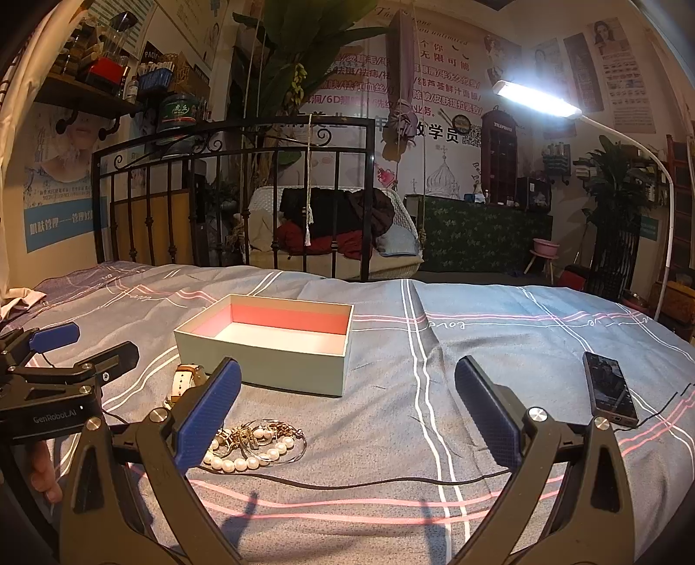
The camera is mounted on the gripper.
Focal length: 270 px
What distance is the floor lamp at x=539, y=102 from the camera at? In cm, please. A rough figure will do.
34 centimetres
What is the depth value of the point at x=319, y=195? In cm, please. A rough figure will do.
176 centimetres
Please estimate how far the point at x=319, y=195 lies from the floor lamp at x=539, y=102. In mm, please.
1549 millimetres
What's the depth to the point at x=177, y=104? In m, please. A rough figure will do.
1.03 metres
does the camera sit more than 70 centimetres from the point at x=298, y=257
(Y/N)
Y
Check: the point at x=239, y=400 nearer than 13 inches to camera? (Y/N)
Y
